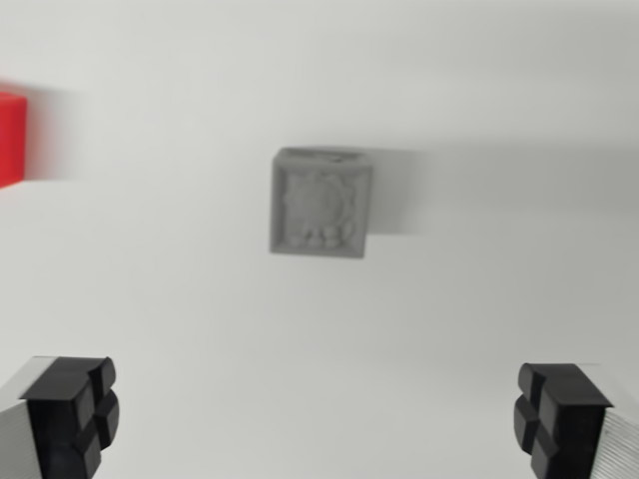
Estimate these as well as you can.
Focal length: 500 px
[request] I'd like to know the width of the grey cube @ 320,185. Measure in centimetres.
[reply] 5 centimetres.
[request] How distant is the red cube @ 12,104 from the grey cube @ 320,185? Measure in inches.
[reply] 7 inches.
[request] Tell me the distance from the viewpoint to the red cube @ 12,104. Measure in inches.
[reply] 12 inches.
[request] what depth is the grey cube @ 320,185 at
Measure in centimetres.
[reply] 27 centimetres.
